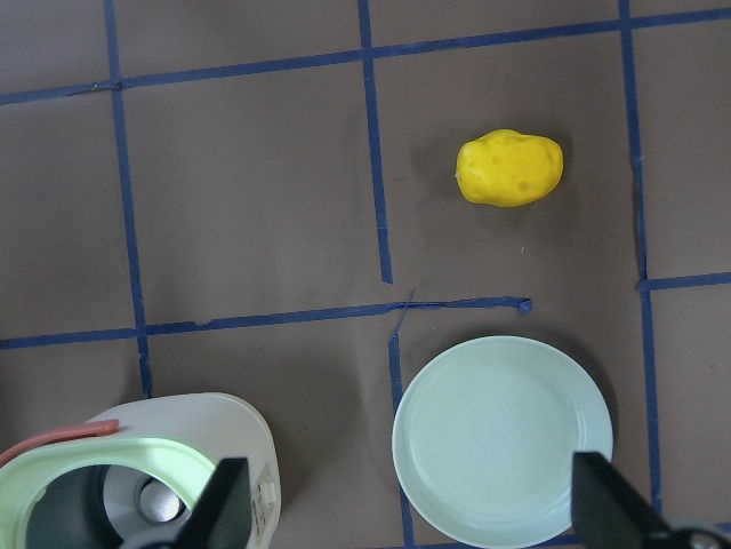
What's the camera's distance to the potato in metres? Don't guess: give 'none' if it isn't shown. The depth is 0.433 meters.
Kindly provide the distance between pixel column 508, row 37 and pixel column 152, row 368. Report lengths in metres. 0.461 meters or so.
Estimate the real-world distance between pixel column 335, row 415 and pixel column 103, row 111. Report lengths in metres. They're about 0.367 meters apart.
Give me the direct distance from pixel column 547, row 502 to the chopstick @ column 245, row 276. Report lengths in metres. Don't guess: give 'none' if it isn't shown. none
